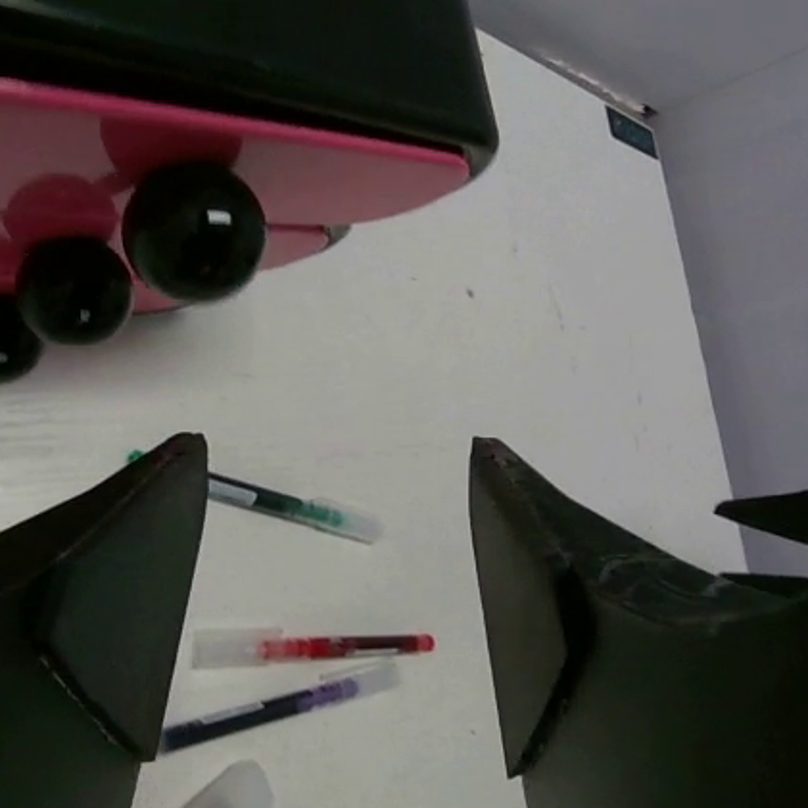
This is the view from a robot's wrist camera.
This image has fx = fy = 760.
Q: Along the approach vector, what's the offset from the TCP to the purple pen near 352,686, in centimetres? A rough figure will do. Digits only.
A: 3
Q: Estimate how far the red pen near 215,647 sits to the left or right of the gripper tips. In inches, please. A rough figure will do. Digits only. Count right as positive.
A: -2
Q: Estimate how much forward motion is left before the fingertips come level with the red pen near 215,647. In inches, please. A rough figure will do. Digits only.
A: 1
